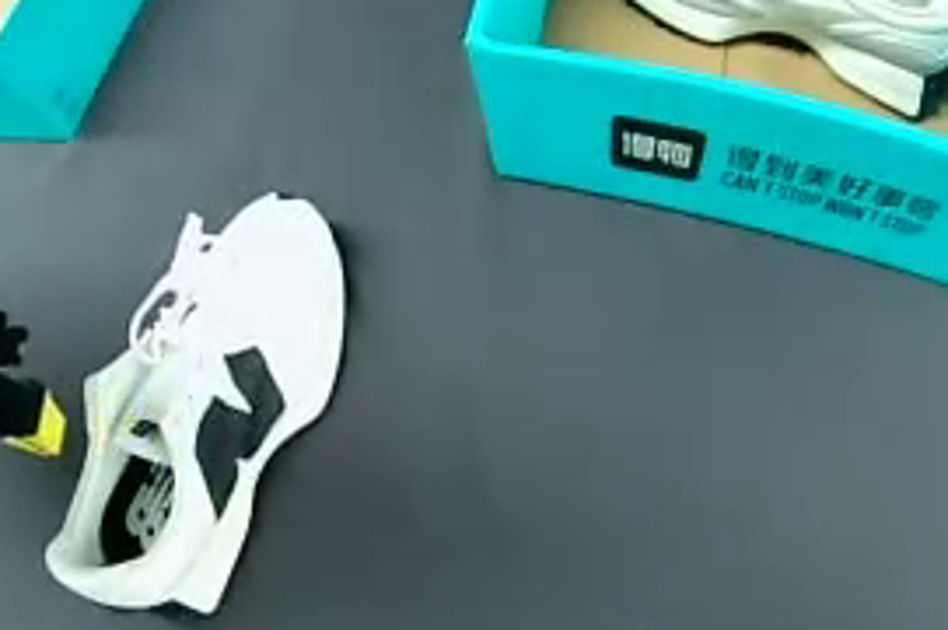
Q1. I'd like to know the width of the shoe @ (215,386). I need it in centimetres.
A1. Looks like 12.1 cm.

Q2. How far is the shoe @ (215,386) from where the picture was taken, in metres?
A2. Approximately 0.430 m.

